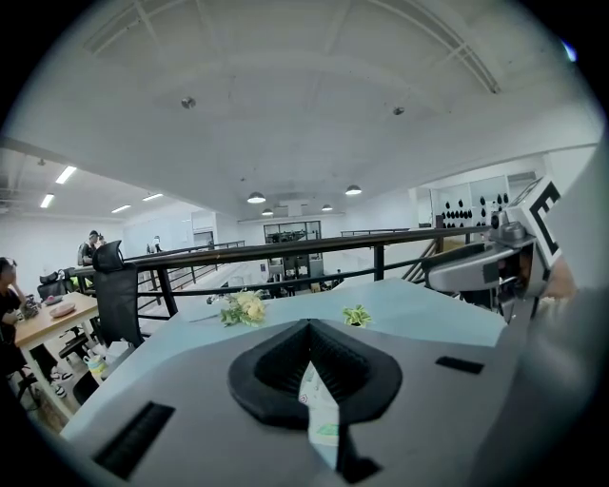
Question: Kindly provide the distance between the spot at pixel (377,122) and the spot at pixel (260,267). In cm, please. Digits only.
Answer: 775.0

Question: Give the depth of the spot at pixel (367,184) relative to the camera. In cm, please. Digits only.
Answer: 502.8

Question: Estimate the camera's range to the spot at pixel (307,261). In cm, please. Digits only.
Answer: 814.8

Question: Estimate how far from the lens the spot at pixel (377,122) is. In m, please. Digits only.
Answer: 2.472

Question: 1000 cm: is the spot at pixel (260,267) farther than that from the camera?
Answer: No.

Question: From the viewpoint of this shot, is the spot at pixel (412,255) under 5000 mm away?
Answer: Yes.

